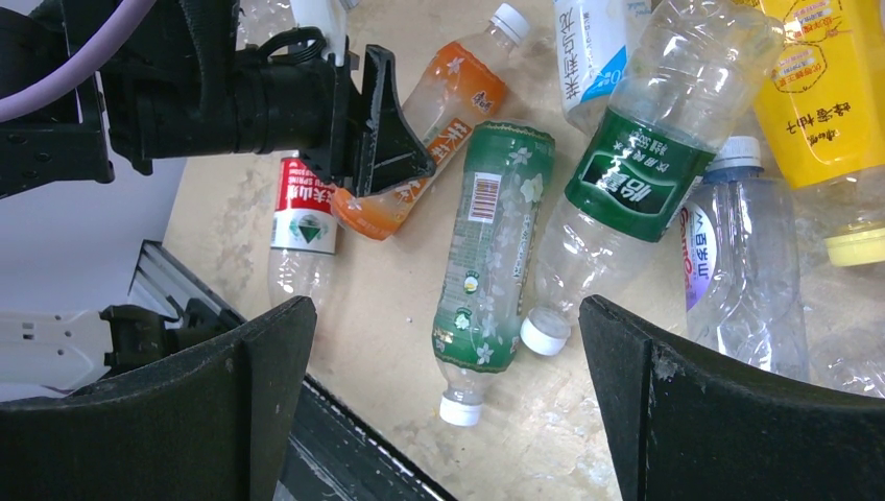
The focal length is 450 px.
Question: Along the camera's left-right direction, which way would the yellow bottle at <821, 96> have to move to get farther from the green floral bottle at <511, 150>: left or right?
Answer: Right

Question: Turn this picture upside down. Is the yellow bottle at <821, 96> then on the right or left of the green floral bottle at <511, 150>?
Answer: Left

